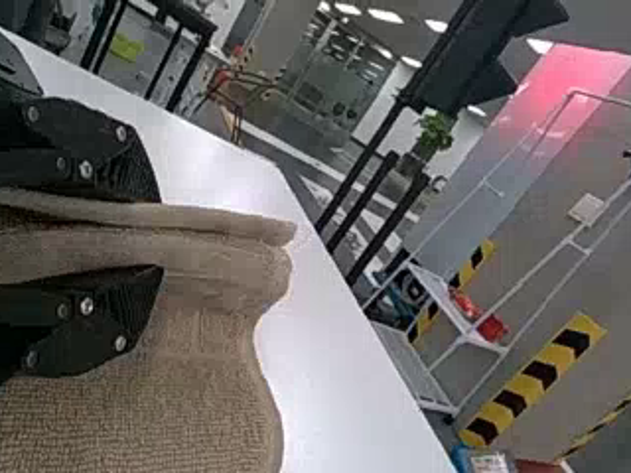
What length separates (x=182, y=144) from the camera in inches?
25.26

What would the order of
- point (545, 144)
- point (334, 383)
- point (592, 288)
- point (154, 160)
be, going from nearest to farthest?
point (334, 383), point (154, 160), point (592, 288), point (545, 144)

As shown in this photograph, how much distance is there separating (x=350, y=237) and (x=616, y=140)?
7.461ft

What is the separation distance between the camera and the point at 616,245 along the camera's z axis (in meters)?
1.770

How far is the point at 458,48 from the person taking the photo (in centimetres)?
191.6

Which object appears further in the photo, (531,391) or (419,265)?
(419,265)

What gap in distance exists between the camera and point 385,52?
28.012 feet

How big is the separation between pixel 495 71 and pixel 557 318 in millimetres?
1135

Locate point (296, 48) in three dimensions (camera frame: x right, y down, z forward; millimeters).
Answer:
(-355, -3534, 7986)

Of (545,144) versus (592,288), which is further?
(545,144)

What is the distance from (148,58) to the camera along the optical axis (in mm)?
4328

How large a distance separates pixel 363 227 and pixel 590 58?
2577 mm

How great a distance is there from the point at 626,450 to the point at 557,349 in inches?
92.48

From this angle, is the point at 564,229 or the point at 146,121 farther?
the point at 564,229

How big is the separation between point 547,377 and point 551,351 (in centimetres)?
11.2

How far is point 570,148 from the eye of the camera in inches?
82.25

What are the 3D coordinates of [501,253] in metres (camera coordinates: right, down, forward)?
(0.958, 0.086, 2.215)

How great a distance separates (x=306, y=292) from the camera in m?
0.455

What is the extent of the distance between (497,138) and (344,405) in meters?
2.500

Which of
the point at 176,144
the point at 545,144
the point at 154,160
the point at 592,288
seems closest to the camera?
the point at 154,160

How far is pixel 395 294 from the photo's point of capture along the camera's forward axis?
106.63 inches

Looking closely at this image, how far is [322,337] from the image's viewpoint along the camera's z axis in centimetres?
39.8

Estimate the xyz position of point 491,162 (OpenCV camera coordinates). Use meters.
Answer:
(1.008, -0.423, 2.458)
